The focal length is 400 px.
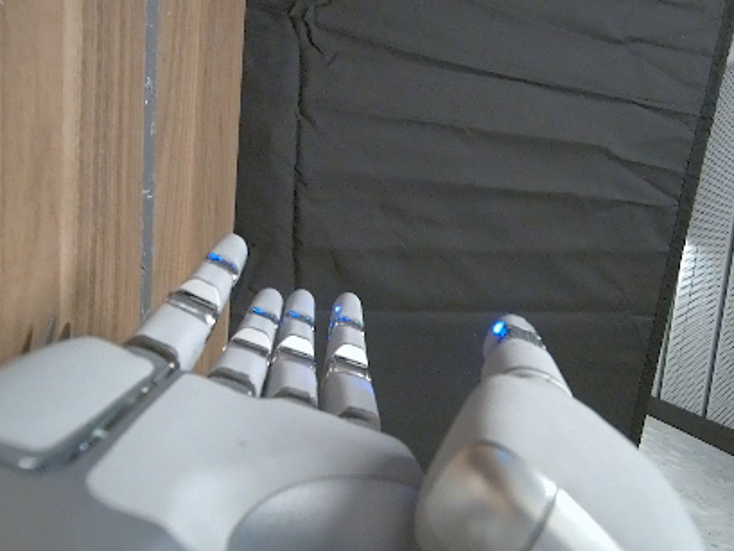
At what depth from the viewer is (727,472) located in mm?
1153

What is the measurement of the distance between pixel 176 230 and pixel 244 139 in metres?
0.310

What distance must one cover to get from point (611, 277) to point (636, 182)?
0.560 feet

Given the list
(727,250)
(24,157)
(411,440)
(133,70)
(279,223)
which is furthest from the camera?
(727,250)

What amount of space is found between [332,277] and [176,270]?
0.338 meters

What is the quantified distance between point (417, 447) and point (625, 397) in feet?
1.527

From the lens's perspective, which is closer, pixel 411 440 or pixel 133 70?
pixel 133 70

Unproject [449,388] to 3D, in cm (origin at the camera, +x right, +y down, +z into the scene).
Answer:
(15.5, 19.6, 72.9)

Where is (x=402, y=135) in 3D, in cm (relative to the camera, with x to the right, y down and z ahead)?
(5.9, -20.9, 66.1)

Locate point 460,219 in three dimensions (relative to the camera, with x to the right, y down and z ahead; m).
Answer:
(0.163, -0.088, 0.699)

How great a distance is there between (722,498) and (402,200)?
45.03 inches

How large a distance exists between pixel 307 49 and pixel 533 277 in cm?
52.6

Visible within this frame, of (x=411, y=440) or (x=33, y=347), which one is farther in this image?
(x=411, y=440)

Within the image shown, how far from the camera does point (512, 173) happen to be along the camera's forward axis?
713 mm

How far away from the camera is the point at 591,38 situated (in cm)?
72.0

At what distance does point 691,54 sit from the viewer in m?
0.752

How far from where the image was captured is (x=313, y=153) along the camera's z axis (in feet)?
2.051

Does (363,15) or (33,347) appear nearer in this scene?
(33,347)

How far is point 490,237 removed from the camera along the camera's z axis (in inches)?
28.24

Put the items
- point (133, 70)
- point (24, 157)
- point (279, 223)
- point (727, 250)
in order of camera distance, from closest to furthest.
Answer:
point (24, 157)
point (133, 70)
point (279, 223)
point (727, 250)

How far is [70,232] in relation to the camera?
0.188m

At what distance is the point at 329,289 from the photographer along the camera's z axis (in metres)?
0.652

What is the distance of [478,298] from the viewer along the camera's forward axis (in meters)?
0.724
